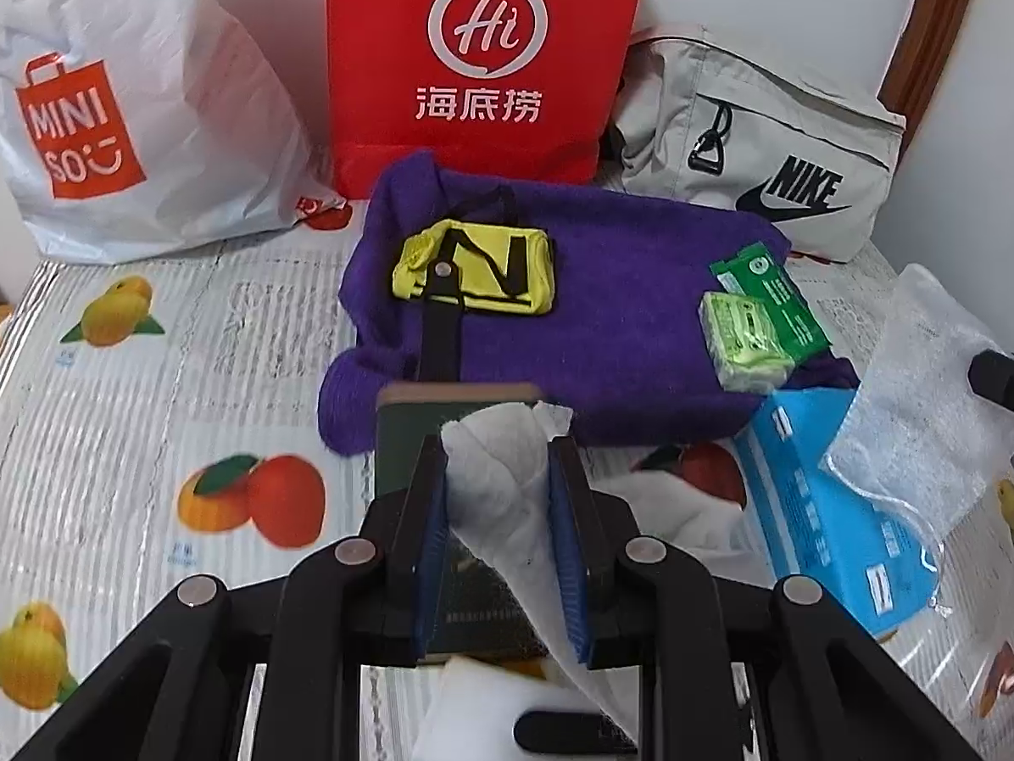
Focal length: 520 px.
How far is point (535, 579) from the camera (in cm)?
11.7
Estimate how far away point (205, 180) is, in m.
0.296
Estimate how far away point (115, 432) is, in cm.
24.5
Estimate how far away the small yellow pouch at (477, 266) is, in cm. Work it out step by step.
Physical size ≈ 10.2 cm
Edge pixels: (399, 258), (553, 274)
Apparent size = √((553 − 399)² + (274 − 258)²) = 155 px
Distance from the camera = focal length × physical size ÷ apparent size = 520 × 10.2 ÷ 155 = 34.2 cm
